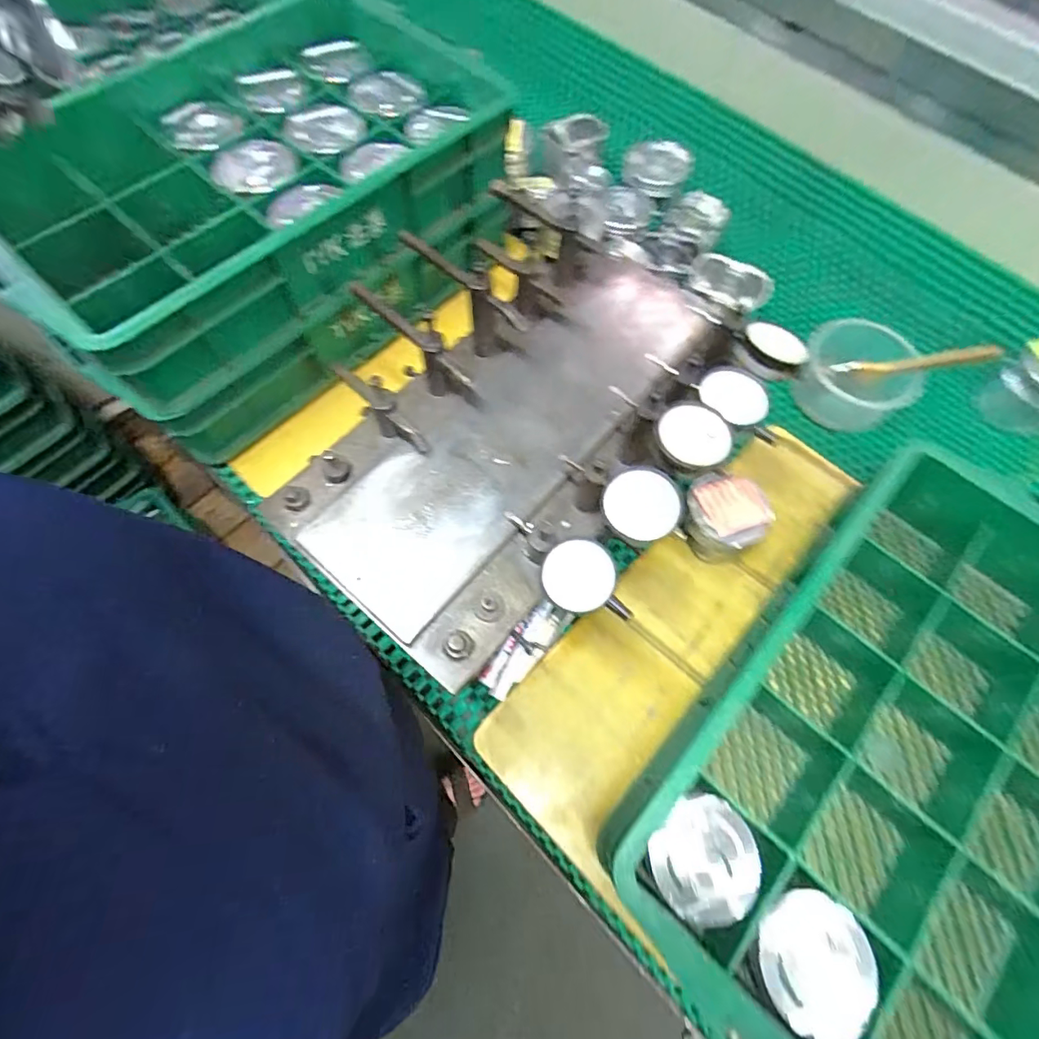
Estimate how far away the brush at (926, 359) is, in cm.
58.1
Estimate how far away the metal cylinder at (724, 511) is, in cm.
53.9
